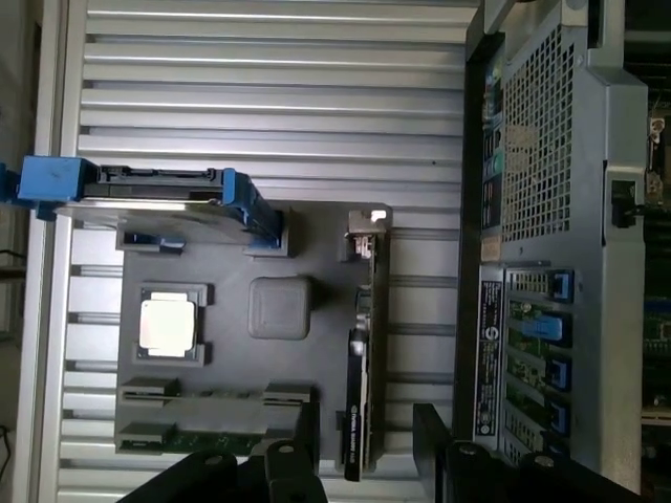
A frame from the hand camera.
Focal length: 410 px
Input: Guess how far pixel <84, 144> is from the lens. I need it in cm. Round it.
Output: About 35 cm.
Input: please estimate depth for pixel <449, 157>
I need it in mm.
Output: About 347 mm.
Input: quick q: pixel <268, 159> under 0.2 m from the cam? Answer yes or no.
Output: No.
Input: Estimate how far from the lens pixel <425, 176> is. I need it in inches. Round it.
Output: About 14 in.
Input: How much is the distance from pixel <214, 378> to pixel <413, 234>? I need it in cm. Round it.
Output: About 20 cm.
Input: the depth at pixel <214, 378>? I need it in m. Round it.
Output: About 0.33 m.
